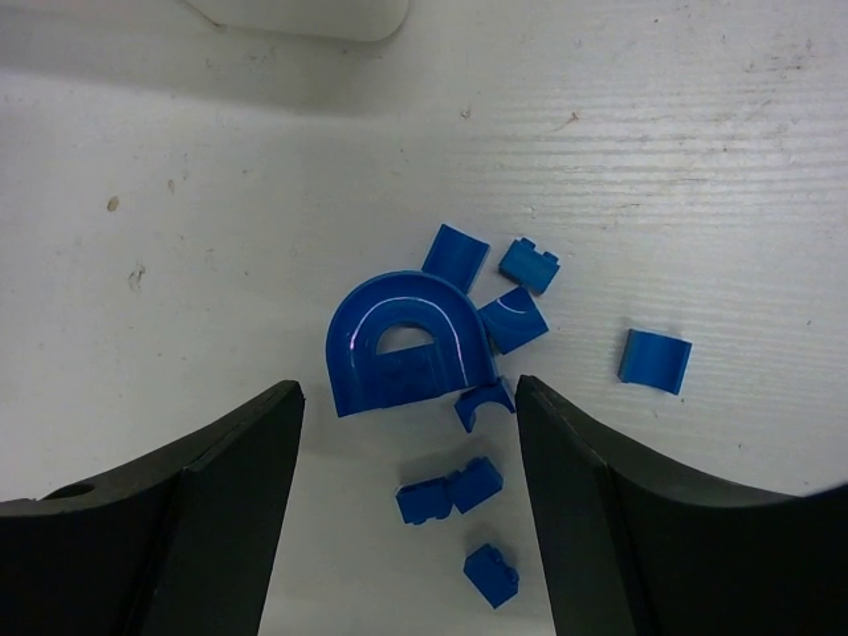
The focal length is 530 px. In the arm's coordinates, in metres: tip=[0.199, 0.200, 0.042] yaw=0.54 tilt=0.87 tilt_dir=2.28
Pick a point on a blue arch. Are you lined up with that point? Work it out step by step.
Blue arch: pixel (386, 347)
Going straight down, the gripper lands at: (412, 386)
Error right in the image: about -0.011 m
Error up in the image: about 0.010 m
Image right, in the arm's axes = (cos(yaw), sin(yaw)) = (cos(0.54), sin(0.54)) = (0.858, 0.514)
Image up, in the arm's axes = (-sin(yaw), cos(yaw)) = (-0.514, 0.858)
Move = error right * image right + error up * image up = -0.011 * (0.858, 0.514) + 0.010 * (-0.514, 0.858) = (-0.015, 0.003) m
Target = tip + move = (0.199, 0.200) + (-0.015, 0.003) = (0.184, 0.203) m
Length of the move = sqrt((-0.015)^2 + 0.003^2) = 0.015 m
Lined up (within 0.02 m)? 0.015 < 0.02, so yes
